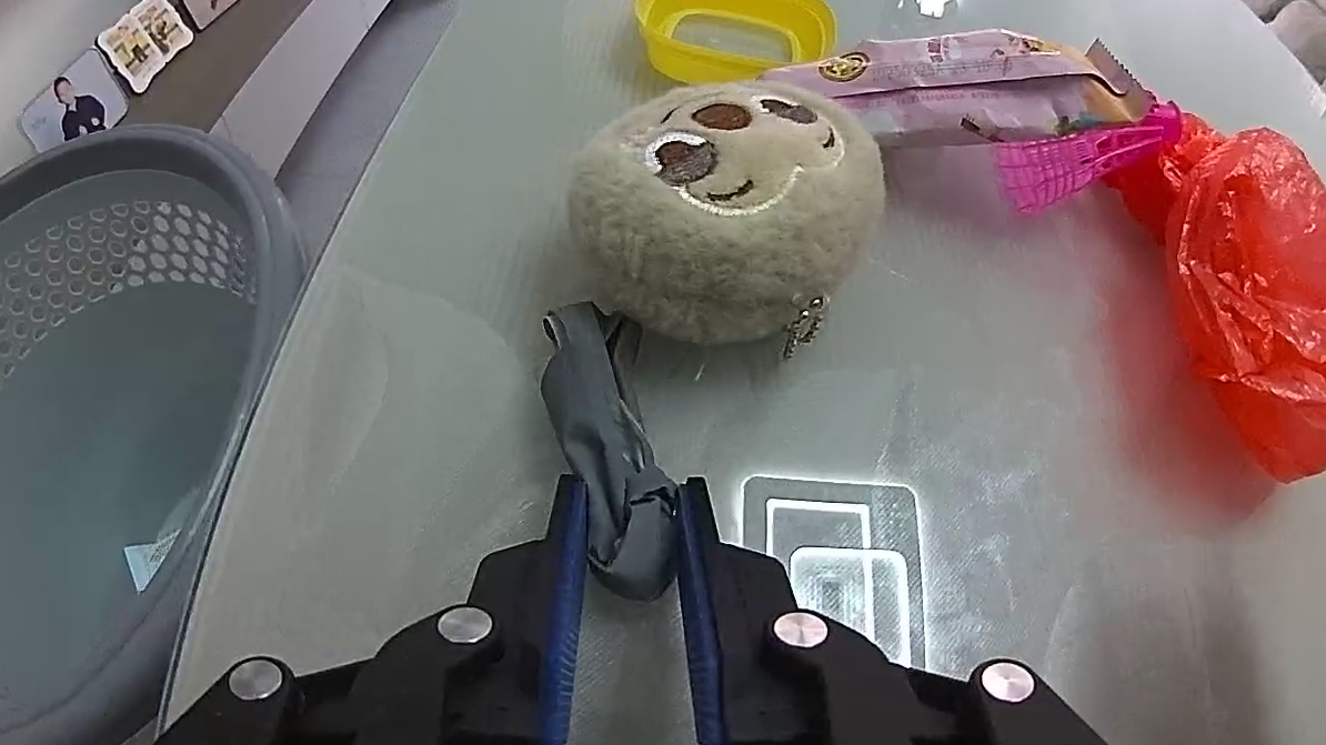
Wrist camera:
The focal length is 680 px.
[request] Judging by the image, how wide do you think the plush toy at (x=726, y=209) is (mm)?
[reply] 67
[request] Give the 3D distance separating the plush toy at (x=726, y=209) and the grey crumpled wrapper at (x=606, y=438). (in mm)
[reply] 49
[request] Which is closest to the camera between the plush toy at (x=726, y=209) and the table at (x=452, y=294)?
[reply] plush toy
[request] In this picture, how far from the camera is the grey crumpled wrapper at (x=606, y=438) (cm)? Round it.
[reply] 13
